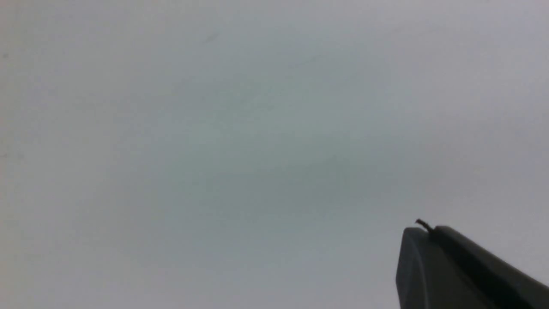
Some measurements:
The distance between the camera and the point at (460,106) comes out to 29 centimetres.
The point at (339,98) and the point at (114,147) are 20 centimetres apart.
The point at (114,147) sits 34 centimetres from the camera.
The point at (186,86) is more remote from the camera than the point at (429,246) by 25 centimetres.
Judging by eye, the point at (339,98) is 31 centimetres from the camera.
